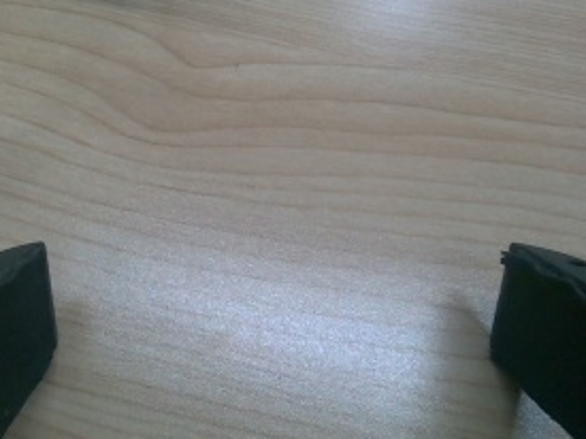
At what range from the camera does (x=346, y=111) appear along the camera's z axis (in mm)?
131

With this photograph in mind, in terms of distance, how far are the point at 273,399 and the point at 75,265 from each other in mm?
54

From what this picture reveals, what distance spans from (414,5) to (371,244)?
0.284 feet

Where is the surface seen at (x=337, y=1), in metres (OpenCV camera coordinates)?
(0.014, -0.070, 0.152)

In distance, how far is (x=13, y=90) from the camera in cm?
12.2

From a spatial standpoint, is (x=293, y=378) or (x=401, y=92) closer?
(x=293, y=378)

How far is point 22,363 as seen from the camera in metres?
0.07

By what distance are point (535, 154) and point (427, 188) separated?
33 mm

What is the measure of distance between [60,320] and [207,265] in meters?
0.04

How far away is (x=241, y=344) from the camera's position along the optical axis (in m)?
0.10

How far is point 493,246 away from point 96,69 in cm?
11.6

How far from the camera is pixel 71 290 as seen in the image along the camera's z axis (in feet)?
0.32

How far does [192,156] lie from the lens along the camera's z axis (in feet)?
0.39

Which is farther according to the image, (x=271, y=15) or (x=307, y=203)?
(x=271, y=15)

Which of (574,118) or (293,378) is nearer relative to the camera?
(293,378)

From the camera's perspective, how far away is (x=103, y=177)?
0.370 ft

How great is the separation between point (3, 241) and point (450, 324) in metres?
0.10

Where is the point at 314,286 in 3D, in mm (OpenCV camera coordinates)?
(5, 15, 107)

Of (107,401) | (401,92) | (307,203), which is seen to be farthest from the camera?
(401,92)

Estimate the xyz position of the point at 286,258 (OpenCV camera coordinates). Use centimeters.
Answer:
(-0.2, 0.9, 10.9)

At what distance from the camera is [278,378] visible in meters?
0.10

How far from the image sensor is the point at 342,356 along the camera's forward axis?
0.10m

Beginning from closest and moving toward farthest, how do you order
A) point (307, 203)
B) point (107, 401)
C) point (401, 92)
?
point (107, 401)
point (307, 203)
point (401, 92)
